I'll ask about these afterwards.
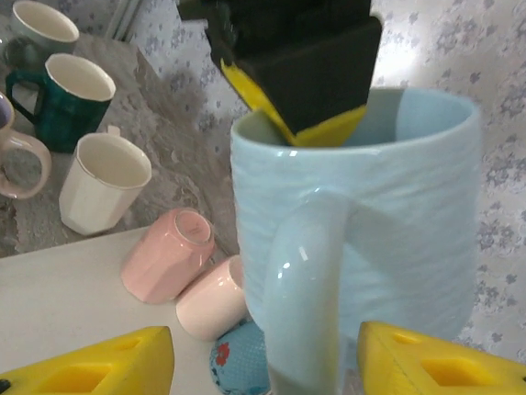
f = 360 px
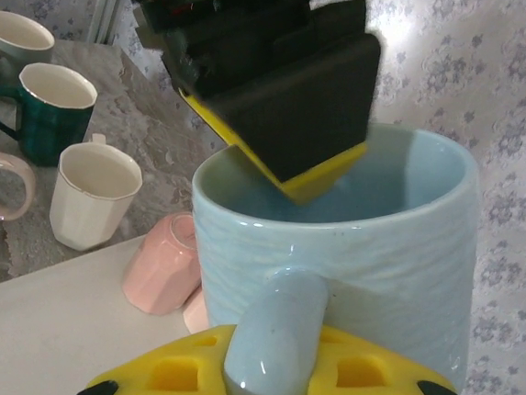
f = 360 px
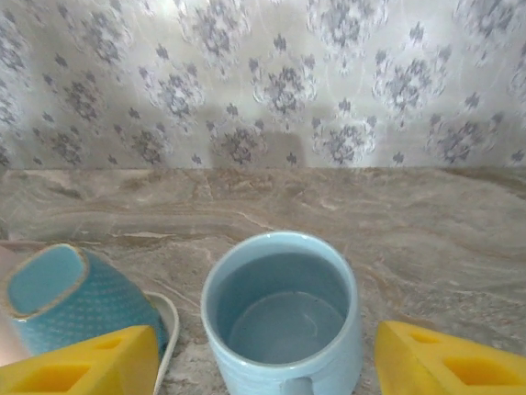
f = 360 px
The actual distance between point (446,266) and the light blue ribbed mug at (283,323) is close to 14.6 centimetres.
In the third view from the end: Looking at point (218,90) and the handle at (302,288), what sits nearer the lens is the handle at (302,288).
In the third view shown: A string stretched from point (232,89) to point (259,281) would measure 20.4 centimetres.
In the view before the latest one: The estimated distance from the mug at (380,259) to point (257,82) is 6.2 centimetres.
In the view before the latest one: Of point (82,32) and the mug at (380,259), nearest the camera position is the mug at (380,259).
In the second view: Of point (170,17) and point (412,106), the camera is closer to point (170,17).
